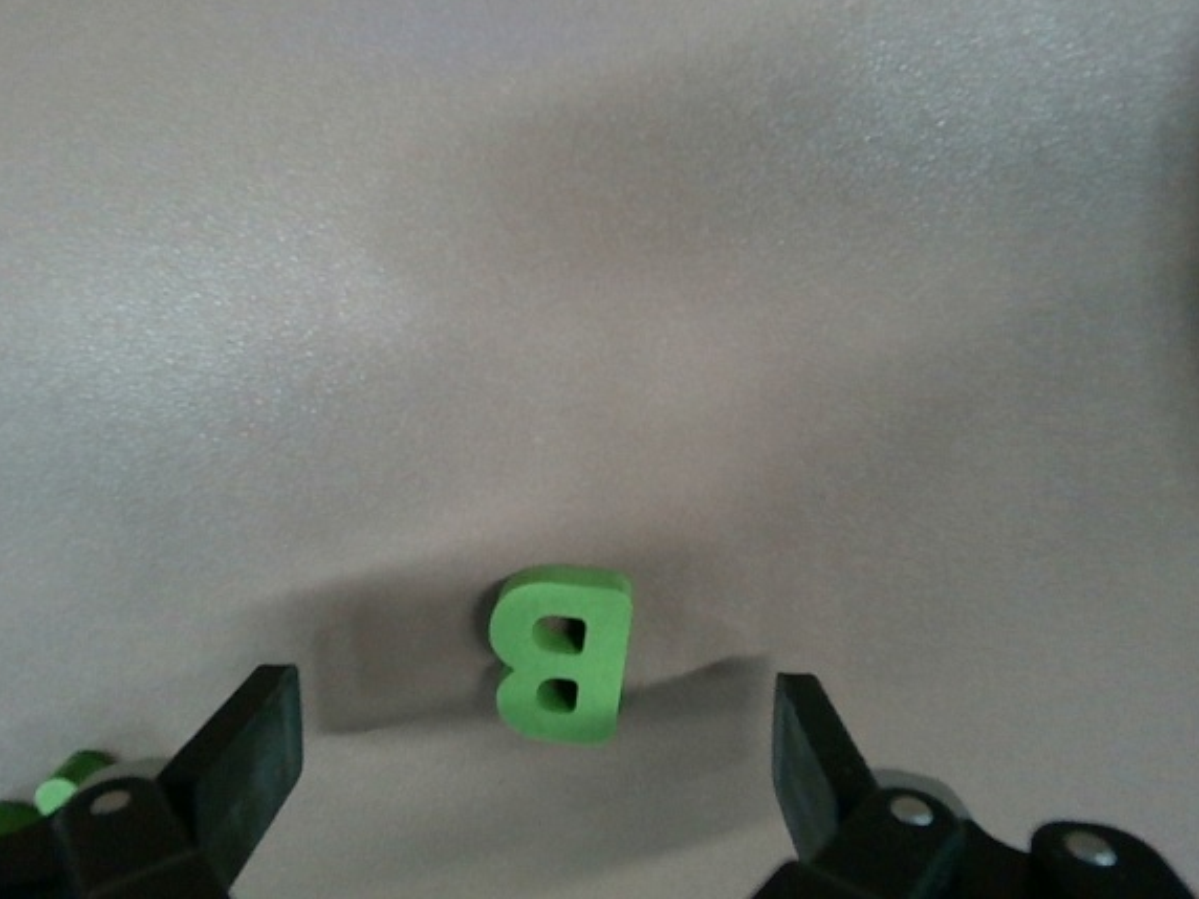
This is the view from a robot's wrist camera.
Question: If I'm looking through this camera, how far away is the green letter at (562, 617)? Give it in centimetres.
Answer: It's 15.2 centimetres away.

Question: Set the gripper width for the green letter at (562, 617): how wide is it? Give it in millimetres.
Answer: Probably around 24 millimetres.

